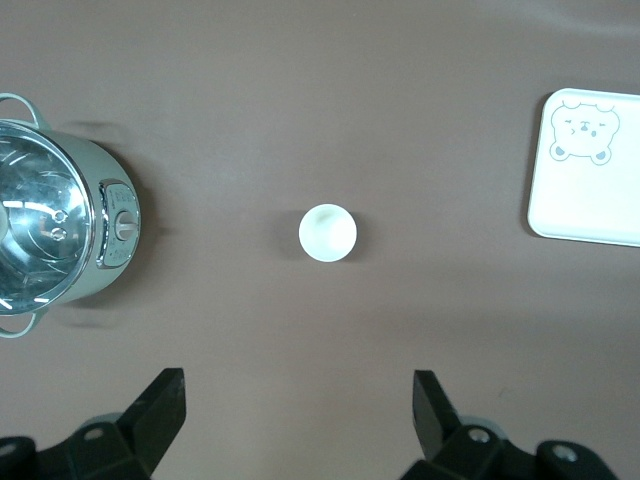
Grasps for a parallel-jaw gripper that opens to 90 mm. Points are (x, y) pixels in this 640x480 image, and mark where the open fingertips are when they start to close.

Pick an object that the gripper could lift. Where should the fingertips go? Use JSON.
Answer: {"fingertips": [[296, 227], [359, 236]]}

